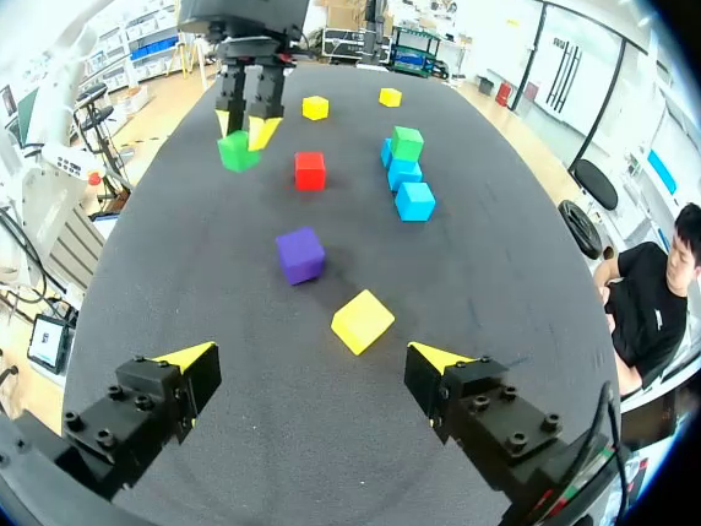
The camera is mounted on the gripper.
From the camera, how far is the yellow cube located at 363,321? [mm] Number only. 166
How far into the scene is the red cube located at 310,171, counting from the camera? [mm] Number only. 249
Tell me: the spot at pixel 455,399 or the spot at pixel 168,291, which is nearer the camera? spot at pixel 455,399
what depth is the purple cube located at 299,253 at
[mm] Number only. 189
Which lies at the greater depth: the spot at pixel 124,299 or the spot at pixel 525,258? spot at pixel 525,258
What's the depth of the spot at pixel 208,69 in this frame? [mm] Number only. 2462
